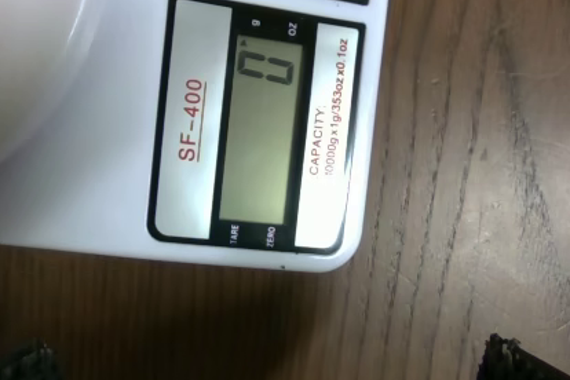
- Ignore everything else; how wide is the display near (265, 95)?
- 1.8 centimeters.
